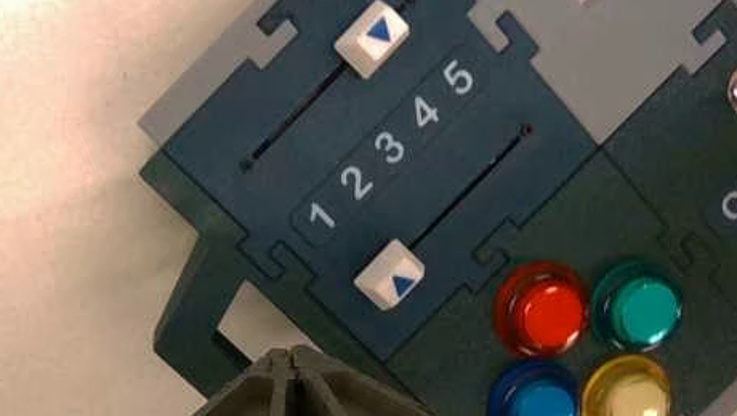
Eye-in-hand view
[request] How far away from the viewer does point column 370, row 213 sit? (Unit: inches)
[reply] 8.7 in
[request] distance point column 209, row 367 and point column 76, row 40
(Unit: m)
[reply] 0.148 m
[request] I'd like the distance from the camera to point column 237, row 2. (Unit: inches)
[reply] 11.3 in
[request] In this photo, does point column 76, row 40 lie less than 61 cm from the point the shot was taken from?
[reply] yes
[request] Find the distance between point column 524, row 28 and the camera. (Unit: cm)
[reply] 23.0 cm
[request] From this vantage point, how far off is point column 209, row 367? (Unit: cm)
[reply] 21.2 cm
